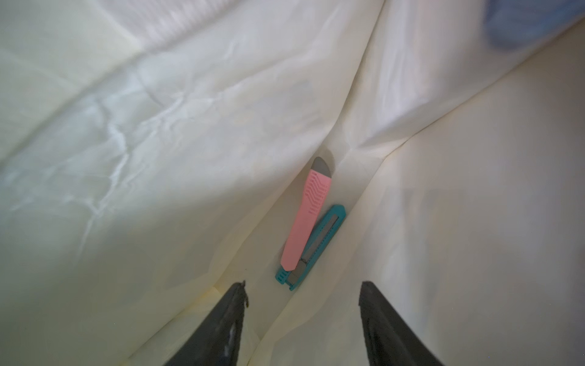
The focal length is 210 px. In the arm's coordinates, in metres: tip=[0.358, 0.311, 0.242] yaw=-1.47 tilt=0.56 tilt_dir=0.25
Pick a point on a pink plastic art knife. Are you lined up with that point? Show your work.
Pink plastic art knife: pixel (306, 219)
Where the gripper would land: (309, 230)
Error right in the picture: about -0.004 m
Error up in the picture: about 0.016 m
Picture right, in the arm's axes = (cos(yaw), sin(yaw)) = (cos(-1.47), sin(-1.47)) = (0.101, -0.995)
Picture up, in the arm's axes = (-sin(yaw), cos(yaw)) = (0.995, 0.101)
Move = error right * picture right + error up * picture up = -0.004 * (0.101, -0.995) + 0.016 * (0.995, 0.101) = (0.016, 0.006) m
Goal = tip + move = (0.358, 0.311) + (0.016, 0.006) = (0.374, 0.317) m
Distance to move = sqrt(0.016^2 + 0.006^2) = 0.017 m
Lined up (within 0.02 m)? 0.017 < 0.02, so yes
